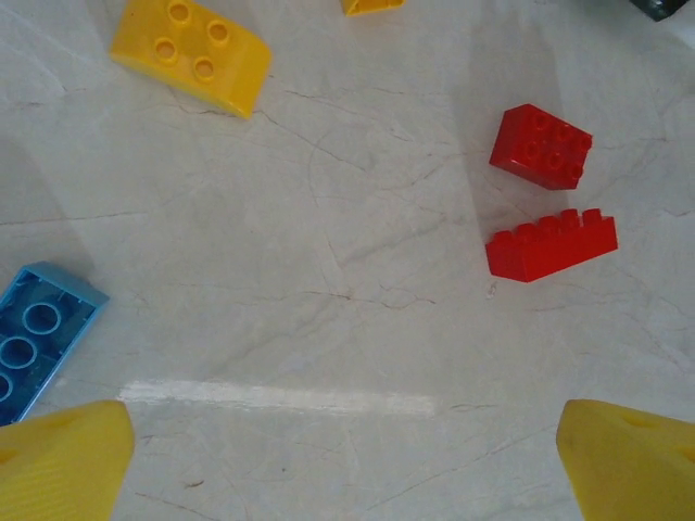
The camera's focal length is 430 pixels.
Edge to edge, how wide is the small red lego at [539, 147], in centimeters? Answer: 3 cm.
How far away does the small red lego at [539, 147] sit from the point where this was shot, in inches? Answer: 9 in.
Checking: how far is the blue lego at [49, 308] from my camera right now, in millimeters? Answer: 173 mm.
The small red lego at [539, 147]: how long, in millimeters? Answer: 50 mm.
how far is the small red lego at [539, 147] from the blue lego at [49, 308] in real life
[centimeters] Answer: 25 cm.
